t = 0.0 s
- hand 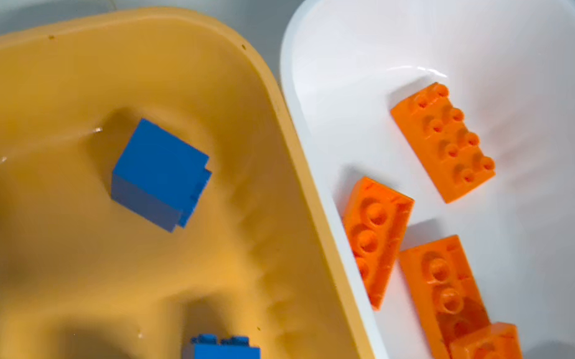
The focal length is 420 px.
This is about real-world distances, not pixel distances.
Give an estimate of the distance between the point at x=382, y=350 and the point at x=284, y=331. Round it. ~6 centimetres
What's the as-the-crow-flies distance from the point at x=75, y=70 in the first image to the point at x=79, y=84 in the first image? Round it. ~1 centimetre
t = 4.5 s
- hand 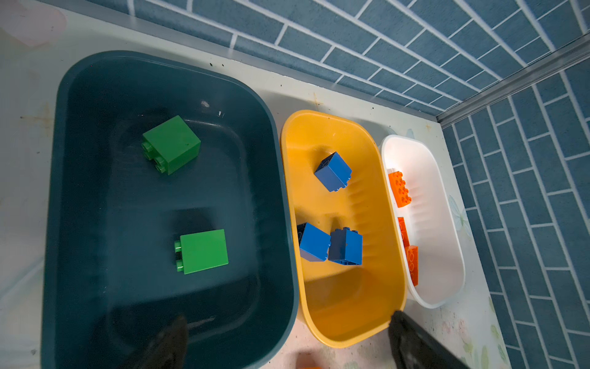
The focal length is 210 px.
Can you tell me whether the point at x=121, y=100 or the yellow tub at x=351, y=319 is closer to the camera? the point at x=121, y=100
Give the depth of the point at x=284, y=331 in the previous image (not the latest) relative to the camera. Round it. ~21 centimetres
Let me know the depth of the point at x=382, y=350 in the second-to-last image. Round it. ~17 centimetres
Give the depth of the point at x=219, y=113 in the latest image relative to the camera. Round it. ~24 centimetres
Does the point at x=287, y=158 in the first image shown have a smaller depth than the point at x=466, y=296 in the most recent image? yes
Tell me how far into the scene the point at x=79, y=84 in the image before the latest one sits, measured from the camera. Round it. ~19 centimetres
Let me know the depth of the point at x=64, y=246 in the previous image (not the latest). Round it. ~19 centimetres
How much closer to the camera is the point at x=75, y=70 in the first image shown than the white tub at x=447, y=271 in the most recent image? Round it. 16 centimetres
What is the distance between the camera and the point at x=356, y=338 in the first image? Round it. ~17 centimetres
